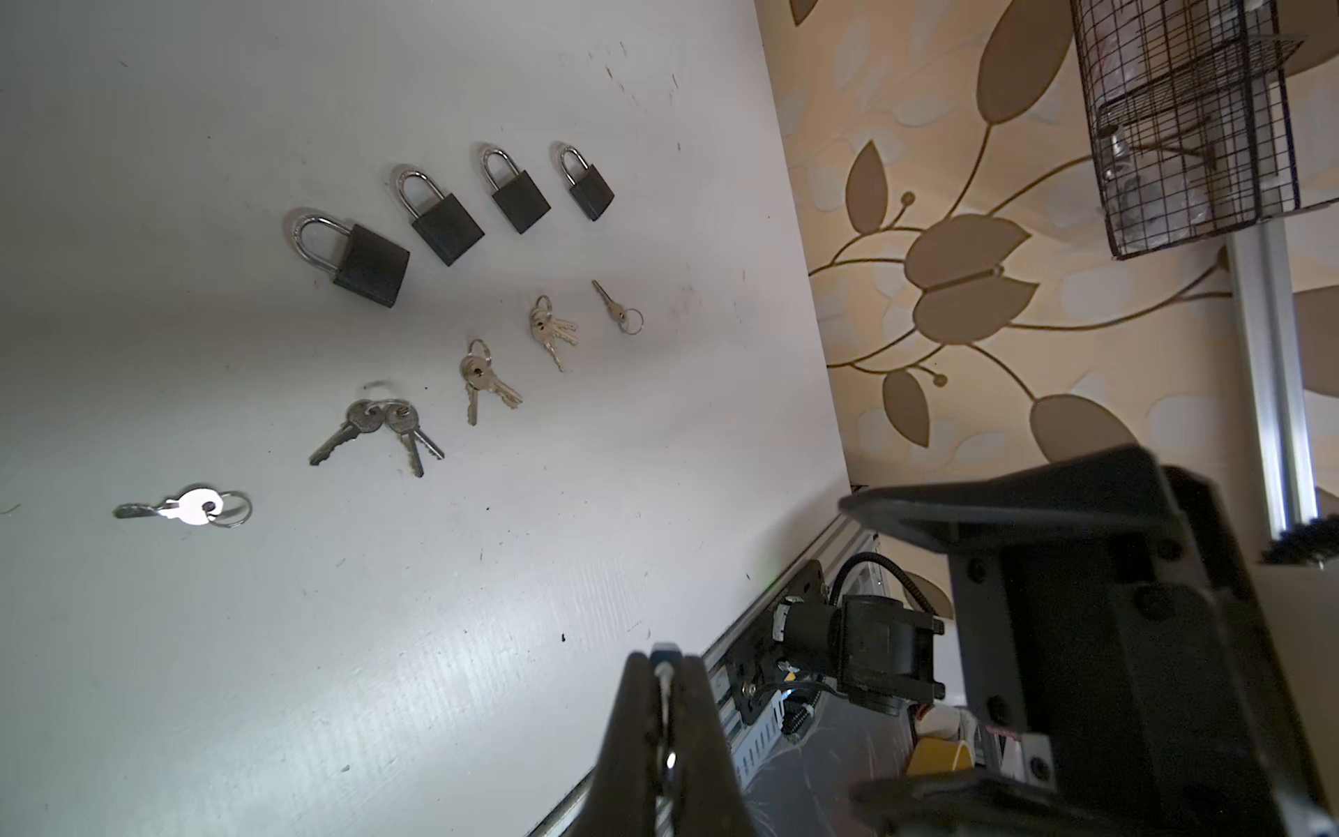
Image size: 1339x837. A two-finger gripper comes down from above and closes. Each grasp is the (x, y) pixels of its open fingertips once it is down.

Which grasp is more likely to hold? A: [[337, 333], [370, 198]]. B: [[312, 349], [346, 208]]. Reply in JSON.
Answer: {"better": "A", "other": "slips"}

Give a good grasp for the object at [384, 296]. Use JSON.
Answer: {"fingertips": [[344, 312], [372, 218]]}

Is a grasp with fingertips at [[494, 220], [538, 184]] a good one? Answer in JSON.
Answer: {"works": true}

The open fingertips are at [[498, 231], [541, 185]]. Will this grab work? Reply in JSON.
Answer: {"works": true}

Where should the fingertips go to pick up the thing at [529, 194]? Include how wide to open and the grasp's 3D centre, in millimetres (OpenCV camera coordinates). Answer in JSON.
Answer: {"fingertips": [[487, 217], [538, 179]], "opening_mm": 56, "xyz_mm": [-108, -143, 324]}

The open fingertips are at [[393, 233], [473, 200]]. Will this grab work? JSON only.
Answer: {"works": true}

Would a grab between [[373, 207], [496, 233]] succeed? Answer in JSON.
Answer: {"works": true}

